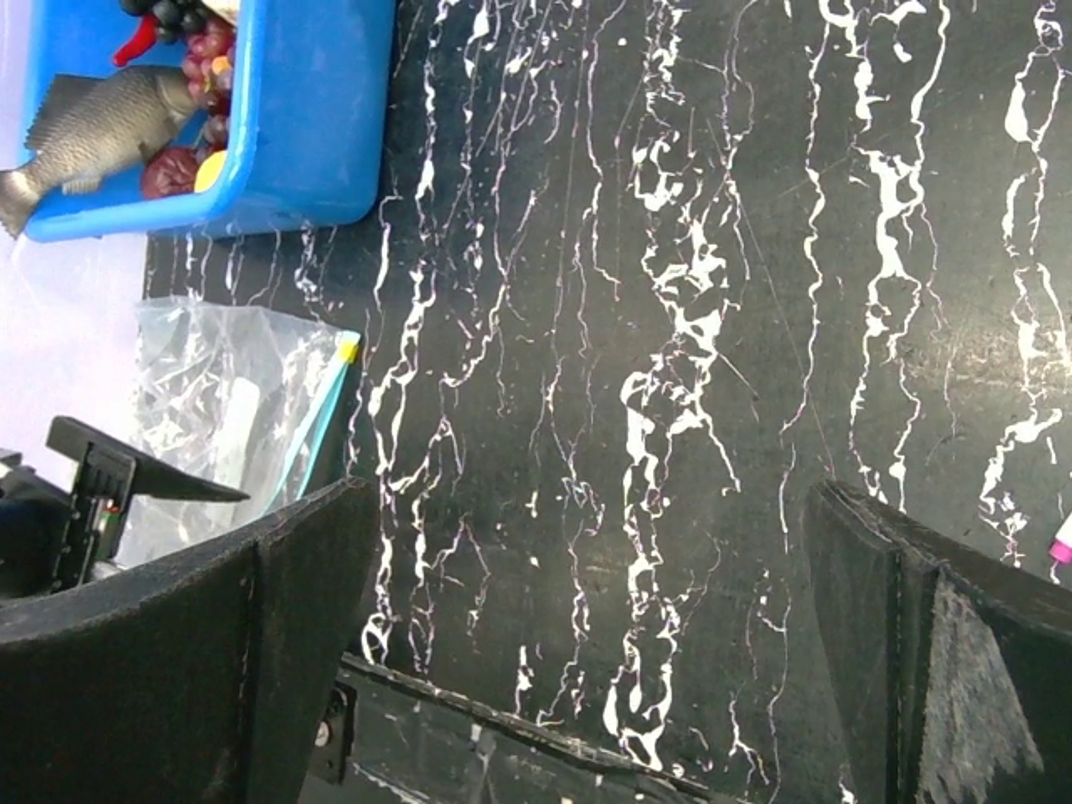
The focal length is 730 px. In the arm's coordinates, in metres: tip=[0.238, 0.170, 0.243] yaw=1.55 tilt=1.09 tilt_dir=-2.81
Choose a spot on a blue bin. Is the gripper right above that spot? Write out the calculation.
Blue bin: at (298, 180)
Where the gripper would land: (868, 486)
Offset right in the image ≈ -0.324 m
Offset up in the image ≈ 0.196 m
Image right, in the arm's axes = (cos(yaw), sin(yaw)) = (cos(1.55), sin(1.55)) = (0.021, 1.000)
Image up, in the arm's axes = (-sin(yaw), cos(yaw)) = (-1.000, 0.021)
Move = offset right × image right + offset up × image up = -0.324 × (0.021, 1.000) + 0.196 × (-1.000, 0.021) = (-0.203, -0.320) m
New position = tip + move = (0.238, 0.170) + (-0.203, -0.320) = (0.035, -0.150) m
Length of the move = √((-0.203)² + (-0.320)²) = 0.379 m
Lined up (within 0.02 m)? 0.379 ≥ 0.02, so no
